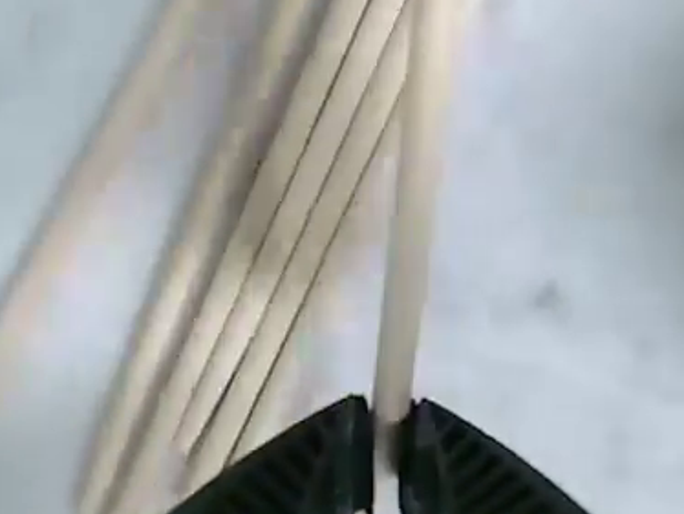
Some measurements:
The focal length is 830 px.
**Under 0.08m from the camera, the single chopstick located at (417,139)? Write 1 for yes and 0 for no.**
0

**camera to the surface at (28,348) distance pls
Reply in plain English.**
I'd estimate 0.174m.

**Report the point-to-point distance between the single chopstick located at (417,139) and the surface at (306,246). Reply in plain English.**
Estimated: 0.040m.

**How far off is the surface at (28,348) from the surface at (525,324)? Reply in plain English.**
0.102m

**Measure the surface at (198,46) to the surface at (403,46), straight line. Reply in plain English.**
Approximately 0.038m.

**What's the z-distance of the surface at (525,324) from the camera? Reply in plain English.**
Maybe 0.164m.

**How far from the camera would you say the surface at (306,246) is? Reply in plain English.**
Close to 0.164m.

